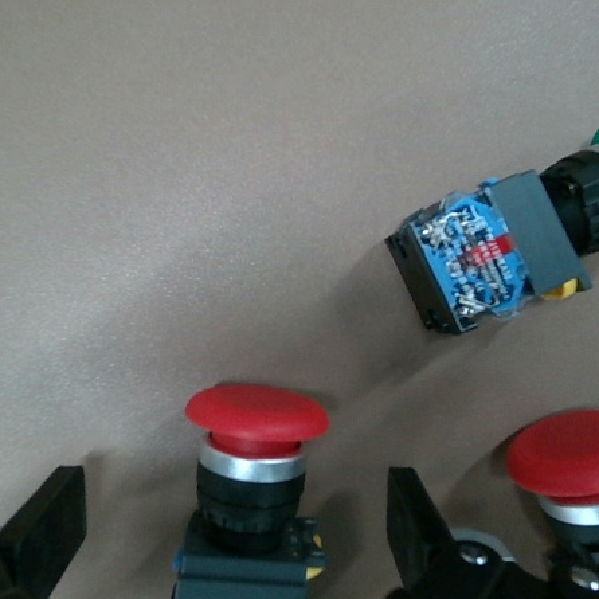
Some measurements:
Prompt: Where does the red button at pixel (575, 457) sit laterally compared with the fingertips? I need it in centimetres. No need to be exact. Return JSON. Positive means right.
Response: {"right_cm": 10}

